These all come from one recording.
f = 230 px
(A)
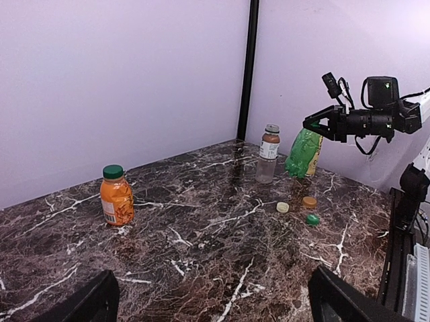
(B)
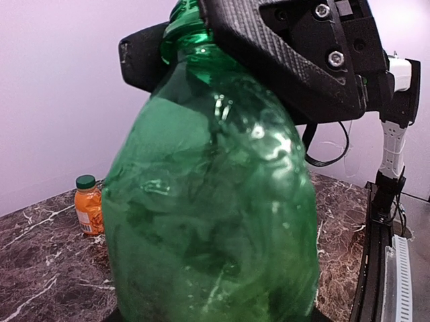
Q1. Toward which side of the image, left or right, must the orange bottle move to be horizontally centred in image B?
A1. Right

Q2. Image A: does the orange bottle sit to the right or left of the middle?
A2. Left

